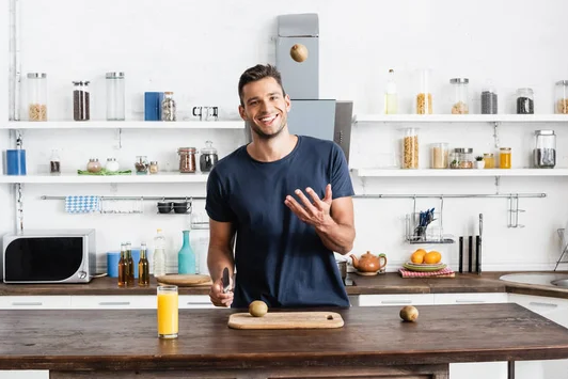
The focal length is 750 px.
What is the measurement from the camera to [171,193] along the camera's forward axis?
5.02 metres

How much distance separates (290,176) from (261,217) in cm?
19

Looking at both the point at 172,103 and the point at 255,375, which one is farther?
the point at 172,103

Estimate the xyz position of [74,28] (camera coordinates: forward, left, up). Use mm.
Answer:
(4939, 1373, 1055)

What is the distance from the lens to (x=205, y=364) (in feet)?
7.16

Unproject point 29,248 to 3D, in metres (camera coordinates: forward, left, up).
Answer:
(4.51, 1.52, -0.35)

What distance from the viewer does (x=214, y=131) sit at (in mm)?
4962

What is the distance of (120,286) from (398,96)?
7.14ft

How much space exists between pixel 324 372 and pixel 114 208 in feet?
9.93

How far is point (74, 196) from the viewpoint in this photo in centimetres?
493

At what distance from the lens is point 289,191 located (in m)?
2.85

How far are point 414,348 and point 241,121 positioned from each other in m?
2.79

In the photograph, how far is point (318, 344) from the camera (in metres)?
2.29

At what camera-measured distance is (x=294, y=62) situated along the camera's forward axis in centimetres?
459

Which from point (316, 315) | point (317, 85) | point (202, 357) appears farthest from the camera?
point (317, 85)

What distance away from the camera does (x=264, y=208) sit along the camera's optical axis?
2.84 meters

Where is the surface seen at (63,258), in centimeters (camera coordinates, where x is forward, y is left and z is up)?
(453, 133, -42)

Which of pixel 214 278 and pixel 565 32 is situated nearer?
pixel 214 278

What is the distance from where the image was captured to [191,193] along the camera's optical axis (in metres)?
5.02

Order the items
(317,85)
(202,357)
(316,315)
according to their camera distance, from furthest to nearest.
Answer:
(317,85), (316,315), (202,357)

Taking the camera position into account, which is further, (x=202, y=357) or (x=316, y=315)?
(x=316, y=315)

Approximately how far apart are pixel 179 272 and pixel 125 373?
2575 mm

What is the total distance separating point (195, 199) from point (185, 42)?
1.04 m
